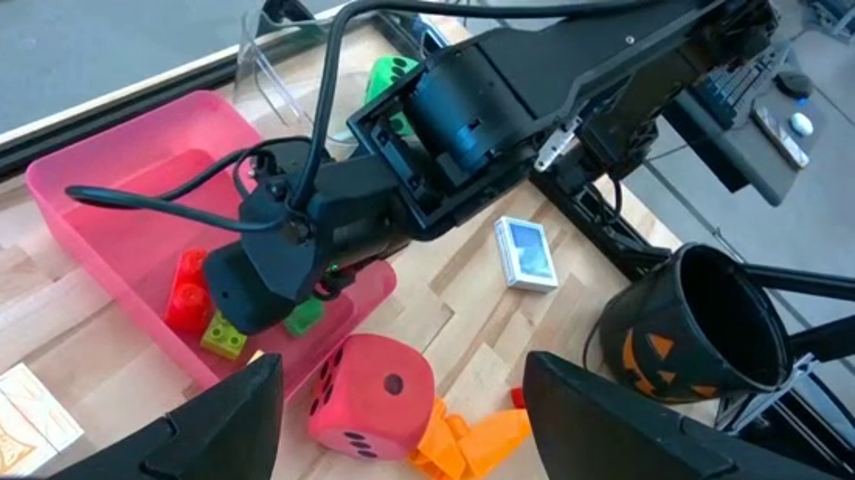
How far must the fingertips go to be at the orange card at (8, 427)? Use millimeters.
334
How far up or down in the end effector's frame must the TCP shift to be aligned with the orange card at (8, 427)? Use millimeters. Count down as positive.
145
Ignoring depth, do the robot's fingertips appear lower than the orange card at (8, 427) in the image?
no
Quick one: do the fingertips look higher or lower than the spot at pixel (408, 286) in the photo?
lower
